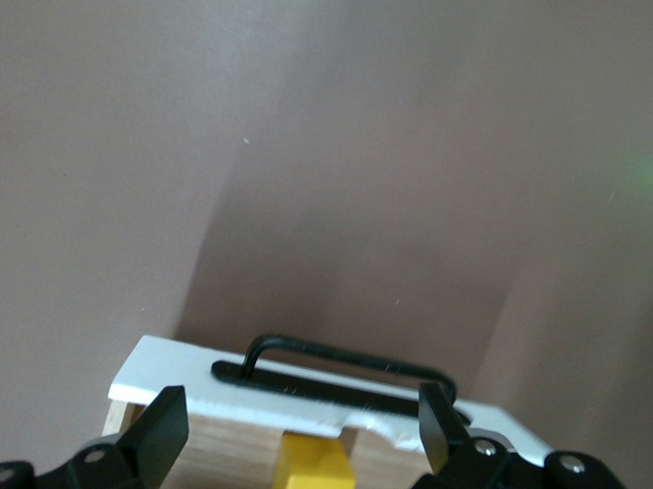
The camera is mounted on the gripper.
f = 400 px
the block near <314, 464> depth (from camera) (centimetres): 28.0
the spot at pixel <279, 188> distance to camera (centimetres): 40.0
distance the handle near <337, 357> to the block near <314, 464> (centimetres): 7.8
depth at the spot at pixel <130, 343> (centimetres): 39.8
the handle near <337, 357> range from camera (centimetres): 28.2
